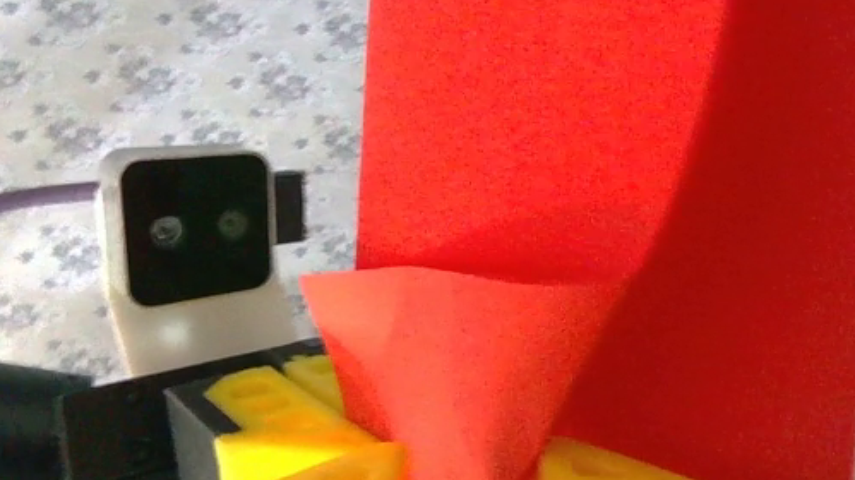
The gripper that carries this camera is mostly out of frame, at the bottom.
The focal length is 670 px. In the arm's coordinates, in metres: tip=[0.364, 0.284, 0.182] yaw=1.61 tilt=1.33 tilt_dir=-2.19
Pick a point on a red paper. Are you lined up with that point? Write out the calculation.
Red paper: pixel (456, 366)
Spot straight below the gripper: (495, 468)
Error right in the image: about -0.001 m
Error up in the image: about 0.015 m
Image right, in the arm's axes = (cos(yaw), sin(yaw)) = (cos(1.61), sin(1.61)) = (-0.039, 0.999)
Image up, in the arm's axes = (-sin(yaw), cos(yaw)) = (-0.999, -0.039)
Move = error right * image right + error up * image up = -0.001 * (-0.039, 0.999) + 0.015 * (-0.999, -0.039) = (-0.015, -0.002) m
Target = tip + move = (0.364, 0.284) + (-0.015, -0.002) = (0.349, 0.282) m
Distance to move = sqrt((-0.015)^2 + (-0.002)^2) = 0.015 m
Lined up (within 0.02 m)? 0.015 < 0.02, so yes
